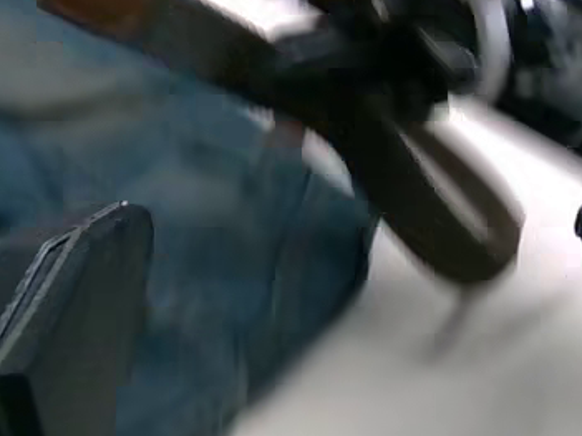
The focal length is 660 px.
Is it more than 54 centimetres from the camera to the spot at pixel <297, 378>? no
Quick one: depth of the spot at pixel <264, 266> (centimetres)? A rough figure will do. 33 centimetres
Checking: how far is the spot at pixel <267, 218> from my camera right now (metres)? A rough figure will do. 0.36 metres
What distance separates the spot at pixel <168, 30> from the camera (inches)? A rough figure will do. 10 inches
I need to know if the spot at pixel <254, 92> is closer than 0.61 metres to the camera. yes
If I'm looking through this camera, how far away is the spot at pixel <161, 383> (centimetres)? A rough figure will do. 24 centimetres
